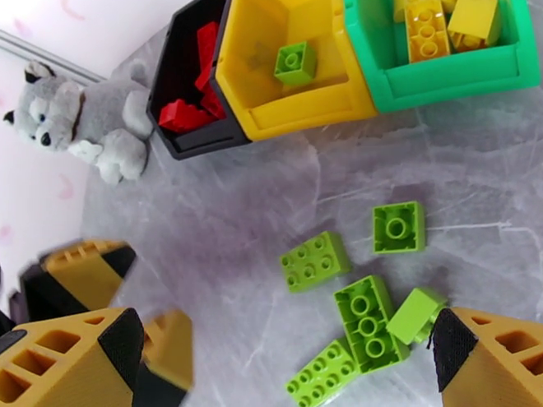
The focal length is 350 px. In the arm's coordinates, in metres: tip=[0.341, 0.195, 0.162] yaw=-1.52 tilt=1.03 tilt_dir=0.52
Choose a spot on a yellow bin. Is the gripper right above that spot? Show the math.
Yellow bin: pixel (288, 1)
Spot straight below the gripper: (416, 306)
Error right in the picture ≈ -0.094 m
Error up in the picture ≈ 0.312 m
Picture right, in the arm's axes = (cos(yaw), sin(yaw)) = (cos(-1.52), sin(-1.52)) = (0.051, -0.999)
Picture up, in the arm's axes = (-sin(yaw), cos(yaw)) = (0.999, 0.051)
Move = error right × picture right + error up × picture up = -0.094 × (0.051, -0.999) + 0.312 × (0.999, 0.051) = (0.307, 0.110) m
New position = tip + move = (0.341, 0.195) + (0.307, 0.110) = (0.648, 0.305) m
Length of the move = √(0.307² + 0.110²) = 0.326 m
Lined up (within 0.02 m)? 0.326 ≥ 0.02, so no
